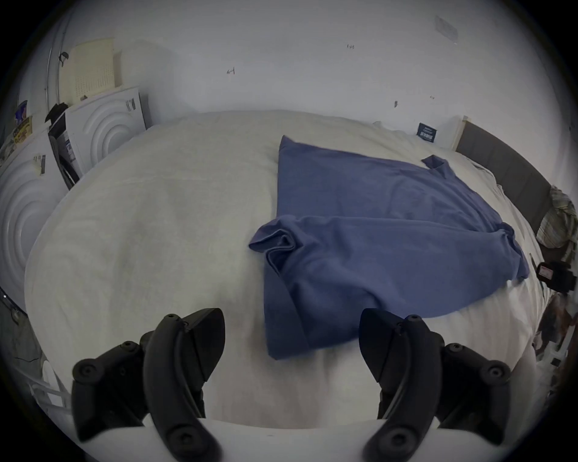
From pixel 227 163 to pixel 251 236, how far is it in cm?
17.7

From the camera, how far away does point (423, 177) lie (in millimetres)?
303

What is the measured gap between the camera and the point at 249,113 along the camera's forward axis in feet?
2.215

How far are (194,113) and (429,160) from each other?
1.215m

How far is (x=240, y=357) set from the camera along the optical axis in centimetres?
10.2

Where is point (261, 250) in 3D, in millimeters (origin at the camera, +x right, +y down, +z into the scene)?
(-27, 19, 164)

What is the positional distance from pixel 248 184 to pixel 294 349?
8.30 inches

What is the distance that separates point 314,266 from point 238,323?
0.083 metres

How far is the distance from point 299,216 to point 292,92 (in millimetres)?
933

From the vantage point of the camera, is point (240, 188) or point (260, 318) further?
point (240, 188)

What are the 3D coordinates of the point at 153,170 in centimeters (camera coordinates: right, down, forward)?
(-28.1, -12.7, 27.3)

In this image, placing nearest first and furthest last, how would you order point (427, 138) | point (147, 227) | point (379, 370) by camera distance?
point (379, 370) < point (147, 227) < point (427, 138)

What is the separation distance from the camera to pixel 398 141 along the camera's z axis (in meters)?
0.533

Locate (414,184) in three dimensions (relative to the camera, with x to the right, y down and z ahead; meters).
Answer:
(0.251, -0.094, 0.281)

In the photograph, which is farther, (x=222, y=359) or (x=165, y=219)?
(x=165, y=219)

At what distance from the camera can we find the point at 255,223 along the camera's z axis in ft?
0.621

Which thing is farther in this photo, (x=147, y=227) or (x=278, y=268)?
(x=147, y=227)

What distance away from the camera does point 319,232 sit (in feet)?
0.612

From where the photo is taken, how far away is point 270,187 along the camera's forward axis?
23.5cm

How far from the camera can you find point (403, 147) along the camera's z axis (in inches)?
19.04

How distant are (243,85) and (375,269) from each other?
1076 millimetres

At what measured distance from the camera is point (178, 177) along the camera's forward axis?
250 millimetres

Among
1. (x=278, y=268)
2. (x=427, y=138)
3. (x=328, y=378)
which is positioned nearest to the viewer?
(x=328, y=378)
